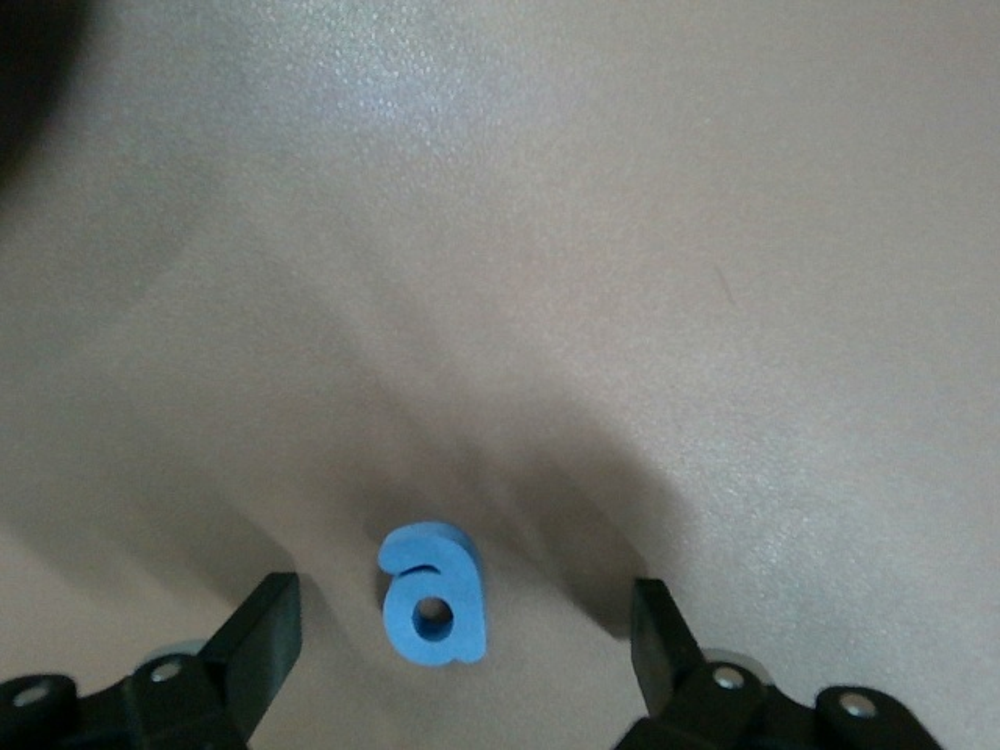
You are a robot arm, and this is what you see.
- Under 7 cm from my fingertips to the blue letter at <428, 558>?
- Yes
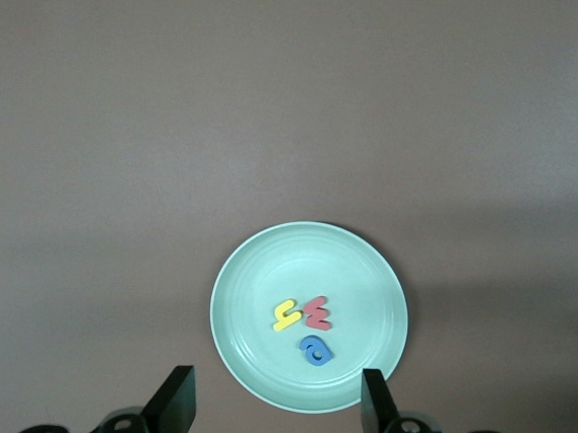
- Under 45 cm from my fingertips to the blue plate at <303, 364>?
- Yes
